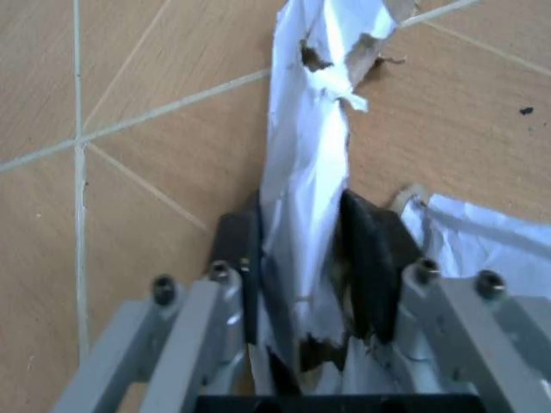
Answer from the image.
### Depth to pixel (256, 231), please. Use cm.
It's roughly 11.0cm from the lens.

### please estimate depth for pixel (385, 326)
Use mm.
Somewhere near 91mm.

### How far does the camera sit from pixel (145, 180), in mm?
Close to 148mm.

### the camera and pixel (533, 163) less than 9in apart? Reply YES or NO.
YES

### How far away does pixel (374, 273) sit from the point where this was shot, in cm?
Estimated at 9.7cm.

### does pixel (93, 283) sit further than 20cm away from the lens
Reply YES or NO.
NO

